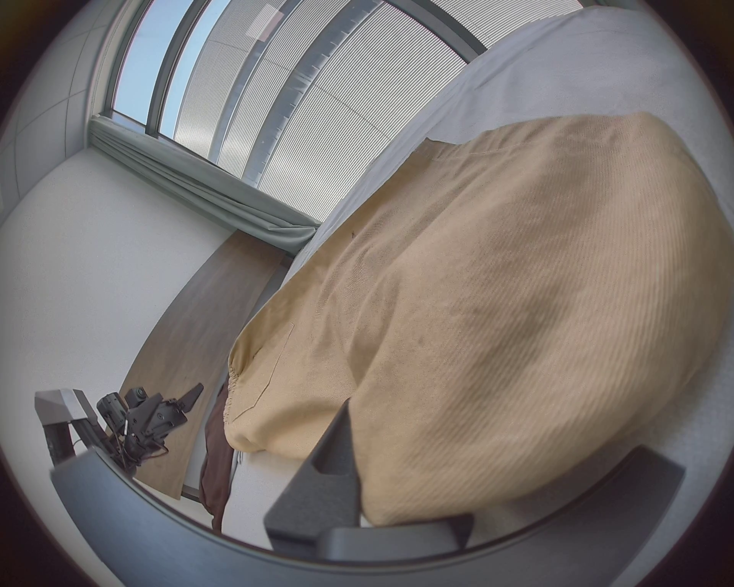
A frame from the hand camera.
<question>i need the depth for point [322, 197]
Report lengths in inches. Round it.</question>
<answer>Roughly 44 inches from the viewpoint.</answer>
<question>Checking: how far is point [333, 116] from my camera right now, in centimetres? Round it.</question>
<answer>About 81 centimetres from the camera.</answer>
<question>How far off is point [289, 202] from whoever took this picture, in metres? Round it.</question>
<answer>1.13 metres from the camera.</answer>
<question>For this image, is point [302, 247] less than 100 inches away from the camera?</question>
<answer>yes</answer>
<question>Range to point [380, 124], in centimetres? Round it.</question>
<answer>I'd say 83 centimetres.</answer>
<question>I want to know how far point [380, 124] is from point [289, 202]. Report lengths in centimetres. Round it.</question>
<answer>I'd say 70 centimetres.</answer>
